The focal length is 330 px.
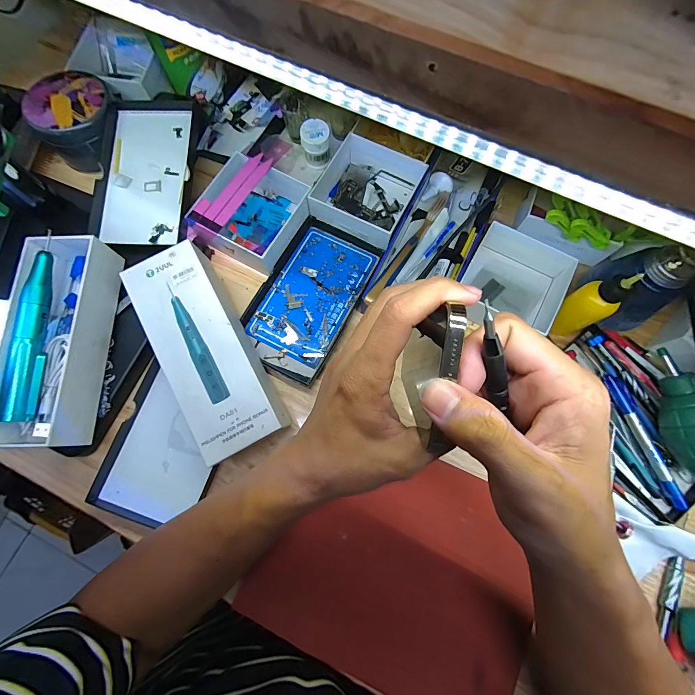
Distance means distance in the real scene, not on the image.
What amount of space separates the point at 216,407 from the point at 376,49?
0.888 feet

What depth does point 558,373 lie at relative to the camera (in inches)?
5.64

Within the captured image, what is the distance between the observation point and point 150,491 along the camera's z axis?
33.2 cm

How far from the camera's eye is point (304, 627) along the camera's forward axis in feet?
0.974

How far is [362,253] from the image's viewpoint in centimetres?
38.6

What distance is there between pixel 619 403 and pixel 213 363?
0.395 metres

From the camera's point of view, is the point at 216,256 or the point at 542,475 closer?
the point at 542,475

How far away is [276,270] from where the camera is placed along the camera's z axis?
1.227 feet

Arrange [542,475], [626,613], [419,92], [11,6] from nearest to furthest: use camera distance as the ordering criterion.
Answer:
[419,92] < [542,475] < [626,613] < [11,6]

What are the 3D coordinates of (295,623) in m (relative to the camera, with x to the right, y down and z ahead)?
(-0.047, 0.248, 0.297)

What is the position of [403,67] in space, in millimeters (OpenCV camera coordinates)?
(14, -68, 80)

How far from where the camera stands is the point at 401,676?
28.5 cm

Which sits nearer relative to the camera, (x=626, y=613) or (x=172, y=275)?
(x=626, y=613)

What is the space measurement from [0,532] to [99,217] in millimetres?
1166

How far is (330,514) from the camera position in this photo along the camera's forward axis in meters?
0.314

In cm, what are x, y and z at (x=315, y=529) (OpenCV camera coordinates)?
(-3.0, 17.0, 31.0)

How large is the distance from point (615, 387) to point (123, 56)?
74.7 centimetres

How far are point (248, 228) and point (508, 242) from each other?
0.298m

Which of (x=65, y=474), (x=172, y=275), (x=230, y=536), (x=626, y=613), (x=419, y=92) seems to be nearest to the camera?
(x=419, y=92)

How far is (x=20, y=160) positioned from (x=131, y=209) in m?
0.142

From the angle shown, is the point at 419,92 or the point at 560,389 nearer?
the point at 419,92

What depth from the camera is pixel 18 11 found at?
1.403ft

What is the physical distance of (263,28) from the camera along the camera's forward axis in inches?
3.46
